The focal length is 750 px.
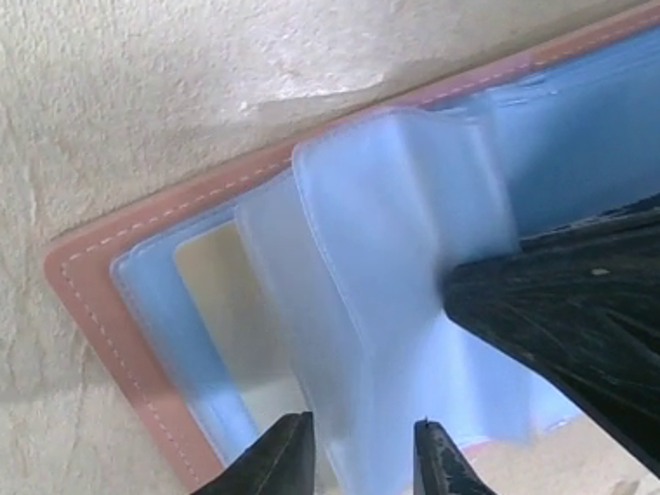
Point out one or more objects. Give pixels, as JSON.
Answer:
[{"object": "clear plastic leaf", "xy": [382, 252]}]

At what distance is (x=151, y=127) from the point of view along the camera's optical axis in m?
0.135

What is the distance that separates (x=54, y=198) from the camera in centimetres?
13.6

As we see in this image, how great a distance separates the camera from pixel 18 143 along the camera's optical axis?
0.427 ft

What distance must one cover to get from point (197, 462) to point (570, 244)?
99 mm

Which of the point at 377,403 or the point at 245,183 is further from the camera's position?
the point at 377,403

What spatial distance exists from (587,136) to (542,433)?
9.2 centimetres

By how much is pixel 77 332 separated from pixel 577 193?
109mm

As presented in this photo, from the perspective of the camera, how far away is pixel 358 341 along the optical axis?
16.2 centimetres

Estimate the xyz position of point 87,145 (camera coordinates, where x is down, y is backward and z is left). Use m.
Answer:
(-0.017, -0.134, 0.041)

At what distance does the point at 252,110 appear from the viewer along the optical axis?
0.140m

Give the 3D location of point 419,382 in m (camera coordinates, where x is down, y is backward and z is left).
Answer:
(0.032, -0.175, -0.022)

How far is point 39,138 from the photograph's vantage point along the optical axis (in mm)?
131

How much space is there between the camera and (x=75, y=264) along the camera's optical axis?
14.3 centimetres

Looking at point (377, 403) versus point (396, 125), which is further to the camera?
point (377, 403)

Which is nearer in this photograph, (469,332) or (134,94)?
(134,94)

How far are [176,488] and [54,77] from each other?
99 millimetres

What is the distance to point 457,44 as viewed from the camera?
147 mm
